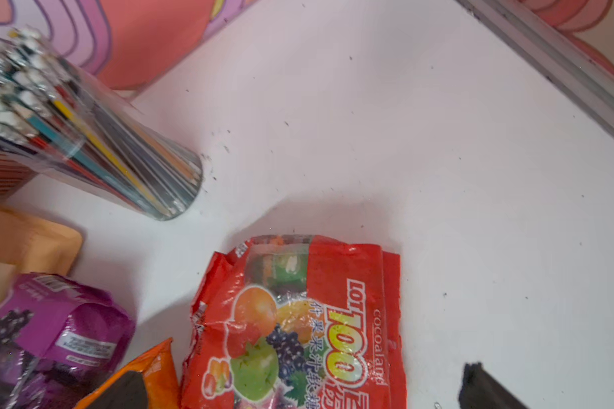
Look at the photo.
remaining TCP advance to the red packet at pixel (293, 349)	9.9 cm
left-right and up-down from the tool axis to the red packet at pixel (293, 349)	left 0.1 cm and down 10.2 cm
